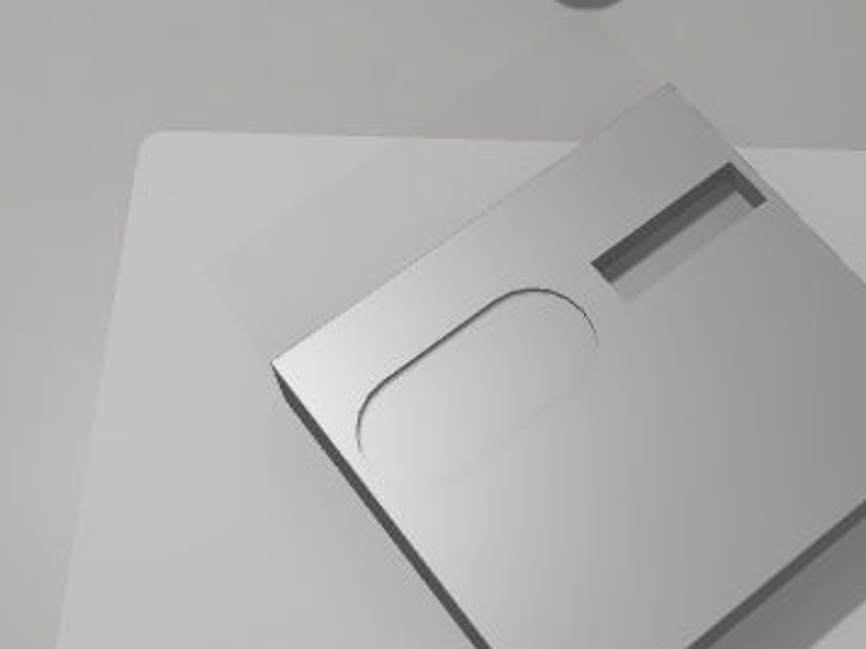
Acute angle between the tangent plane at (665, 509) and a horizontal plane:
0 deg
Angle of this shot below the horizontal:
67 deg
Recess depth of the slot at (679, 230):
2 cm
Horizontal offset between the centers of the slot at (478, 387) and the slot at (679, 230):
11 cm
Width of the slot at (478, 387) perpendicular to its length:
5 cm
